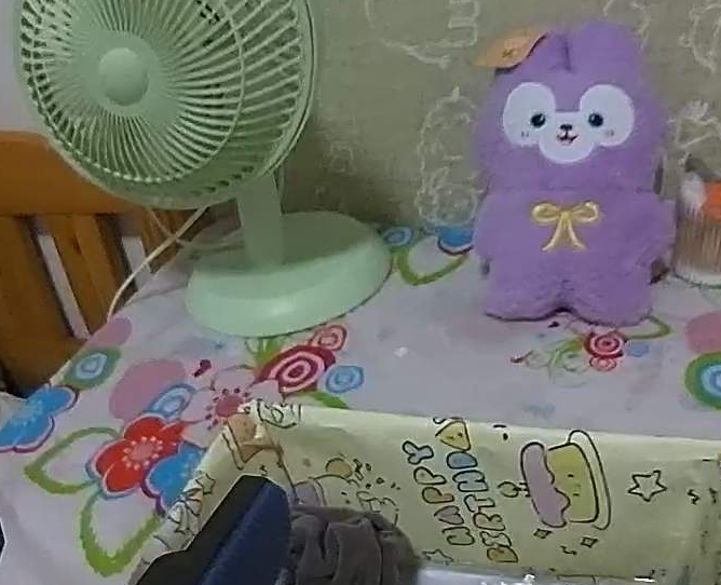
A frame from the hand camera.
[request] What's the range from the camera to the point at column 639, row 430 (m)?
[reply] 0.347
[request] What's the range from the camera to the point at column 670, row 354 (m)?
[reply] 0.397
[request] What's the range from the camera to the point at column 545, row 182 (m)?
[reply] 0.424
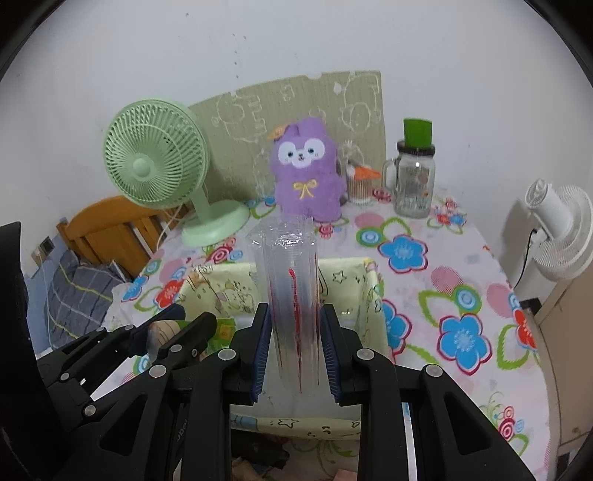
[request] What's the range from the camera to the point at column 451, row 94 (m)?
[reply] 0.325
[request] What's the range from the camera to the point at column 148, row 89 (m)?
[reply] 0.382
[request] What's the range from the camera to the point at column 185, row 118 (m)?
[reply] 0.274
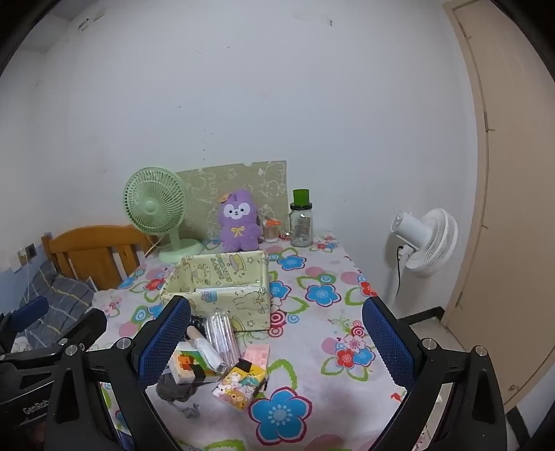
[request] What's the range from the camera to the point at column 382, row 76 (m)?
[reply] 0.612
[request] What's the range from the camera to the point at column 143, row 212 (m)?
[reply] 0.548
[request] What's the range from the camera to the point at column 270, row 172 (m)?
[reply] 0.761
